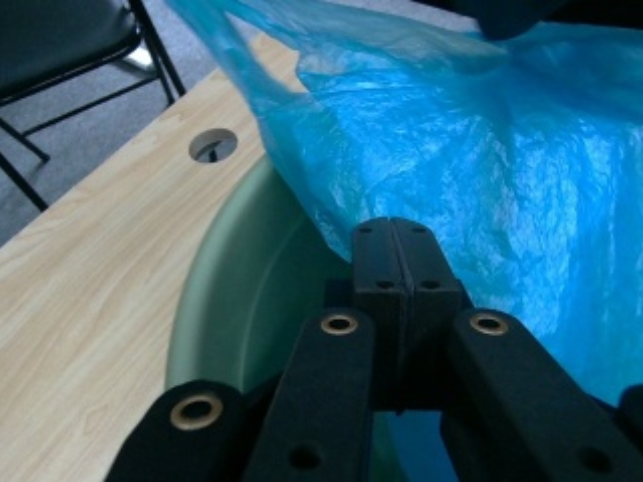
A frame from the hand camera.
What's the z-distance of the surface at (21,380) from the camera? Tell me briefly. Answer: 13.0 inches, roughly.
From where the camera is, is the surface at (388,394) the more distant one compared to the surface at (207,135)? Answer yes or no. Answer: No
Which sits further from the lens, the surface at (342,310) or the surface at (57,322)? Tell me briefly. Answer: The surface at (57,322) is farther.
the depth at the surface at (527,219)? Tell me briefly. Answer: Maybe 5.3 inches.
